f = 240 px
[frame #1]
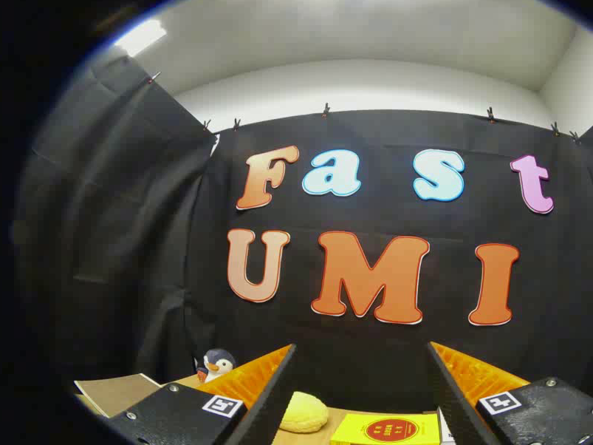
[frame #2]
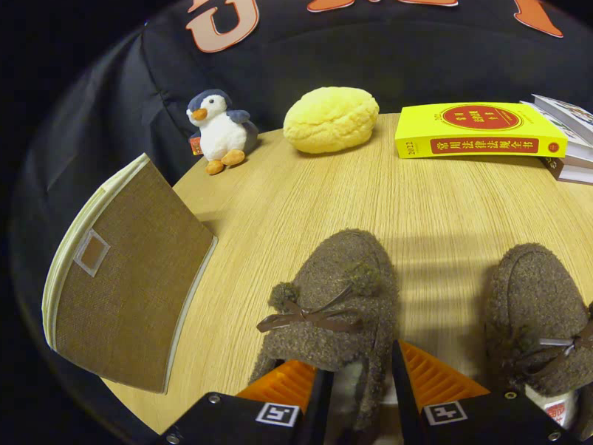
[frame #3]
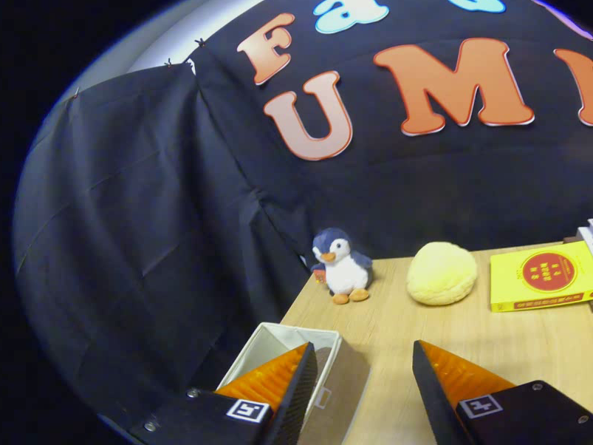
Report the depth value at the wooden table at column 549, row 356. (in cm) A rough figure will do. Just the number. 18
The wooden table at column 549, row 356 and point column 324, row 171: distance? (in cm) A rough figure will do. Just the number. 89
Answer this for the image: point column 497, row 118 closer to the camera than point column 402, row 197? yes
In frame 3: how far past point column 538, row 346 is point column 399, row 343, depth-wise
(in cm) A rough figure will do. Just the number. 21
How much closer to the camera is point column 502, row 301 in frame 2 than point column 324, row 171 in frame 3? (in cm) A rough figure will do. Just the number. 75
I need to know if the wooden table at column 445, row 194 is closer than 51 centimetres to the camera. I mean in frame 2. yes
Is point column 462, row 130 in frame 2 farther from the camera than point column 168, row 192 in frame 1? no
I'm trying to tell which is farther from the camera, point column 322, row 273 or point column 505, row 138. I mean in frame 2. point column 505, row 138
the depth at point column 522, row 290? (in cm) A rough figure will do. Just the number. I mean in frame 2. 9
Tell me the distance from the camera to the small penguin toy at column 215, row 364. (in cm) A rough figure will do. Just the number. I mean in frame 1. 59
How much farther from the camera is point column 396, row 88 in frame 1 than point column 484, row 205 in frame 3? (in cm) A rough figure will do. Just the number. 54
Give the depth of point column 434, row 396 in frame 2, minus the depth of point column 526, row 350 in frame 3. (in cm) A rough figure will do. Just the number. -17
